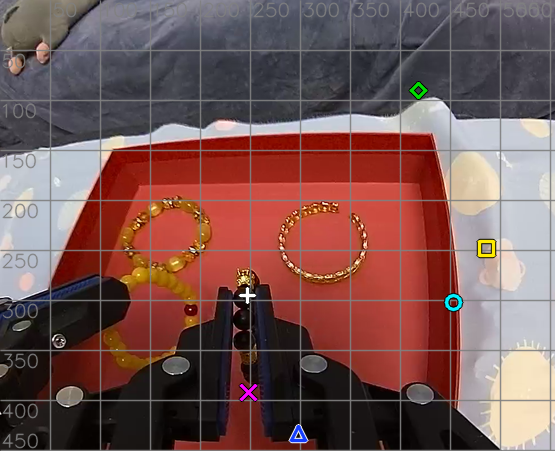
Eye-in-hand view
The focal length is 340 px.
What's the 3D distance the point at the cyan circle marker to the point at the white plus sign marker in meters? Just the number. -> 0.098
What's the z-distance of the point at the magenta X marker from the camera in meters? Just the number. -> 0.181
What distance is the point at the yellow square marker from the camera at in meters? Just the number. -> 0.187
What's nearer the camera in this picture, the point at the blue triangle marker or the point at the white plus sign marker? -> point at the blue triangle marker
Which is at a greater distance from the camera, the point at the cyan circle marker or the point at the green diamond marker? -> point at the green diamond marker
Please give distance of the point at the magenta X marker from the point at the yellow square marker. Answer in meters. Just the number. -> 0.167
